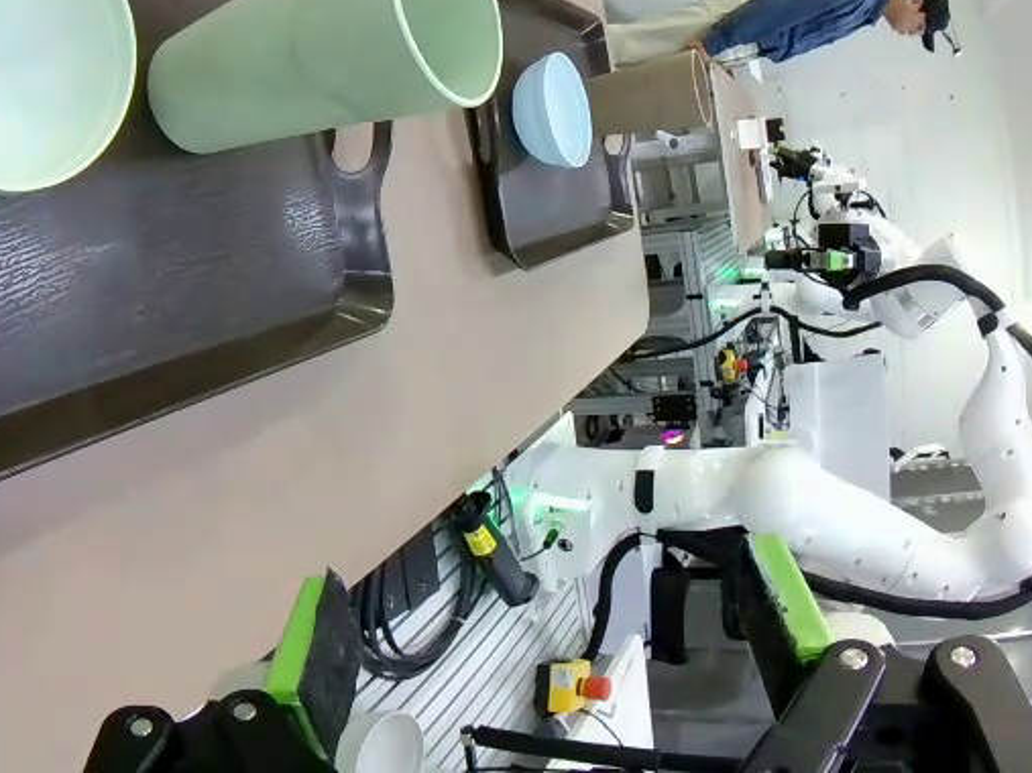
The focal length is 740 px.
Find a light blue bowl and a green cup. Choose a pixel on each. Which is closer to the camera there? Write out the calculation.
Light blue bowl: pixel (548, 96), depth: about 72.0 cm
Green cup: pixel (381, 29), depth: about 27.5 cm
Comparison: 27.5 < 72.0
Closer: green cup
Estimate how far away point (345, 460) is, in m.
0.52
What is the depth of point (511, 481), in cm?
103.9
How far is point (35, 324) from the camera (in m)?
0.29
